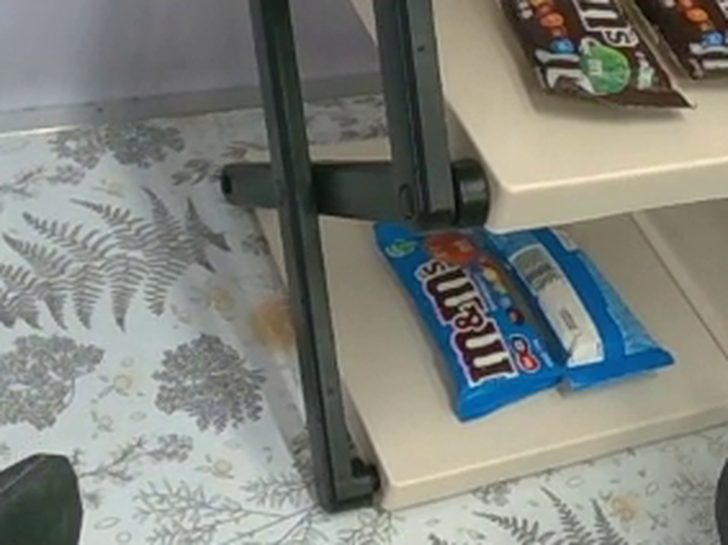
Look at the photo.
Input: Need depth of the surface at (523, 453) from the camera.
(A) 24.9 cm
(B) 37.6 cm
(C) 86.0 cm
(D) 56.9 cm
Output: (D) 56.9 cm
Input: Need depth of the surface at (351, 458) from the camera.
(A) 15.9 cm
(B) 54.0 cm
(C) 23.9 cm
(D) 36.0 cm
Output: (B) 54.0 cm
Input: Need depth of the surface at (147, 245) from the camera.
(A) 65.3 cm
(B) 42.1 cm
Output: (A) 65.3 cm
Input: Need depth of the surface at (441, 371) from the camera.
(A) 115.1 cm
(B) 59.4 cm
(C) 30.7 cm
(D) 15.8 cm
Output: (B) 59.4 cm
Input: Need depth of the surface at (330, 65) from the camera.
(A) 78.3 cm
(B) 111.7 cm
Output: (A) 78.3 cm
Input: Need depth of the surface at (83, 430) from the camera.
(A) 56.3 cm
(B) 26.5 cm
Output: (A) 56.3 cm
